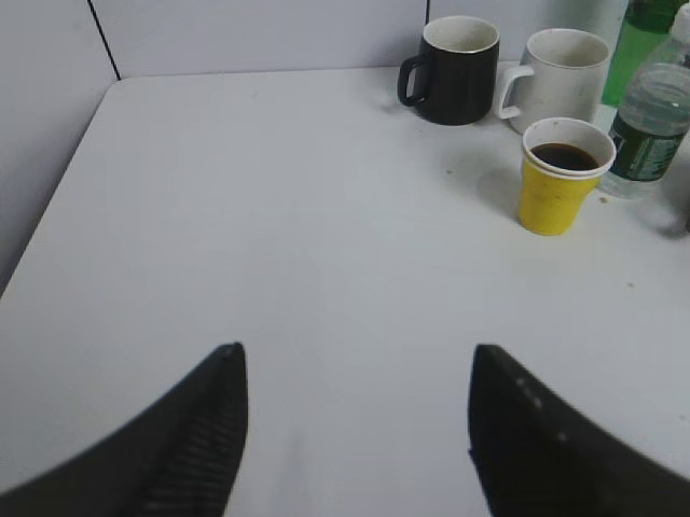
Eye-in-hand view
The camera is separated from point x=370, y=249 by 18.4 inches.
Seen from the camera, point x=370, y=128 lies at a depth of 23.3 inches.
Point x=439, y=38 appears at a camera distance of 23.3 inches.
In this image, the depth of point x=46, y=332 is roughly 16.4 inches.
The distance between the camera and point x=383, y=279 comes out to 17.4 inches.
The range from the camera to point x=502, y=211 is 19.5 inches.
